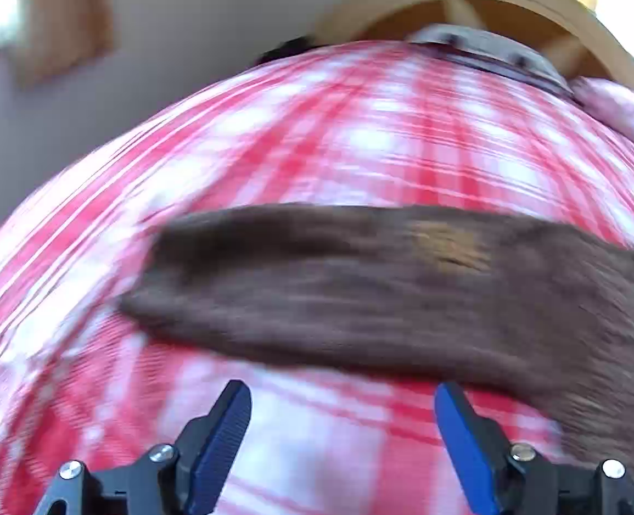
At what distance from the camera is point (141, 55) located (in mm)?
1083

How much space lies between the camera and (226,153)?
1.077 feet

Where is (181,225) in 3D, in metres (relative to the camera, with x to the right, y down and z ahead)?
(-0.086, -0.022, 0.202)

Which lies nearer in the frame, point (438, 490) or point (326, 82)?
point (438, 490)

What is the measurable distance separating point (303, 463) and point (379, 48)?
1.436 m

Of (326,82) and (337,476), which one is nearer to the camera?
(337,476)

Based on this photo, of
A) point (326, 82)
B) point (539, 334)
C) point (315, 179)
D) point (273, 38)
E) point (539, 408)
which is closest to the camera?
point (539, 408)

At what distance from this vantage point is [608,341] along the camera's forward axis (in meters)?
0.148

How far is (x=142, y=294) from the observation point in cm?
17.2

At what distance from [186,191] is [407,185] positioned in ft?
0.630

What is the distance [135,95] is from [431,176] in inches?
53.54

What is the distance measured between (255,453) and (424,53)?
1.395 meters

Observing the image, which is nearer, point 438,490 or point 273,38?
point 438,490

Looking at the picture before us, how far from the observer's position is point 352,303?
0.586 ft

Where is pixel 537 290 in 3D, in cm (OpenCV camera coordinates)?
(14.7, 1.8, 18.9)

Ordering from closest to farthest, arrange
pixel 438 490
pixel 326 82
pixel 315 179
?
1. pixel 438 490
2. pixel 315 179
3. pixel 326 82

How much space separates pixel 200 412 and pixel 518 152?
17.44 inches

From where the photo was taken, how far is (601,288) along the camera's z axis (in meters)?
0.179

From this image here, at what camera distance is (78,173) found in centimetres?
33.7

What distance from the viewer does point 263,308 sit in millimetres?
173

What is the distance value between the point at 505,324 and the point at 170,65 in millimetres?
1646

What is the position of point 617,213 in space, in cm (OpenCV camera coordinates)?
(36.8, -7.1, 28.9)

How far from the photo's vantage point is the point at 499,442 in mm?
68
